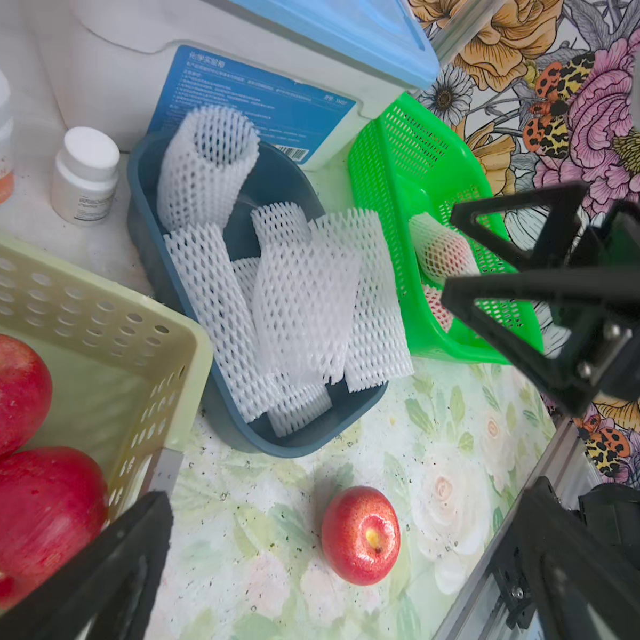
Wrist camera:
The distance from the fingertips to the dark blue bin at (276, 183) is 32 cm.
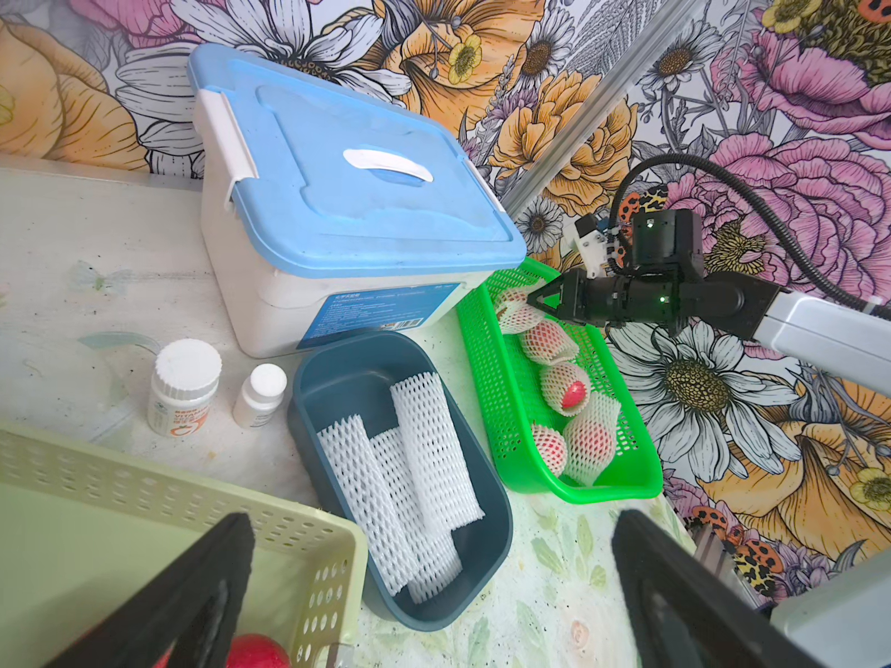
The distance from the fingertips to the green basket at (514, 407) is 35 cm.
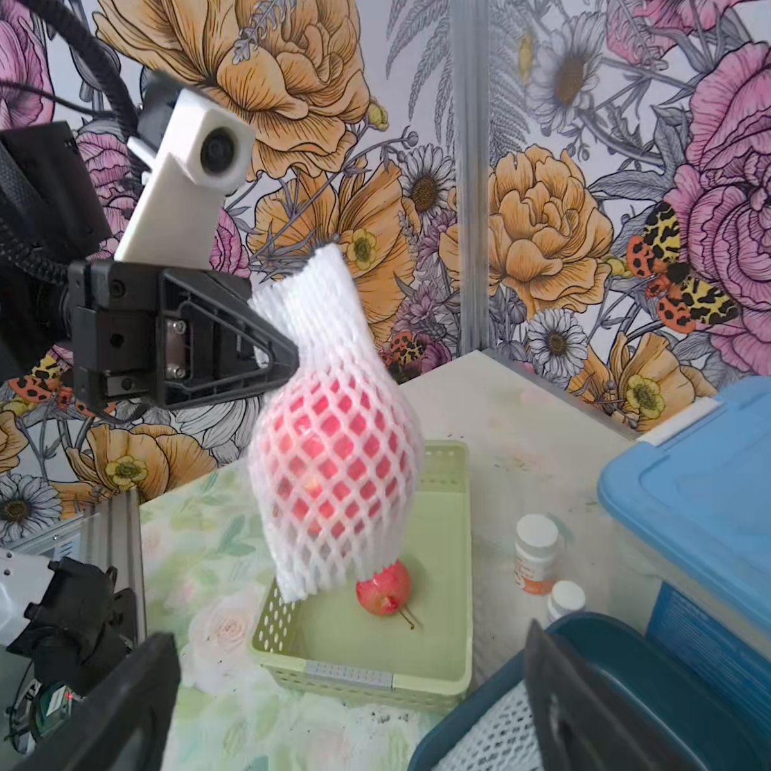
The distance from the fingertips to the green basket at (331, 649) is 43 cm.
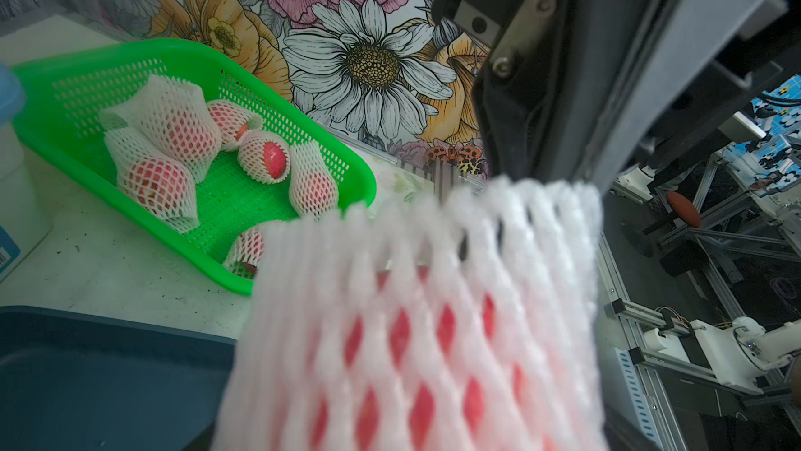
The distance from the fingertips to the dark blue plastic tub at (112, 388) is 37 cm.
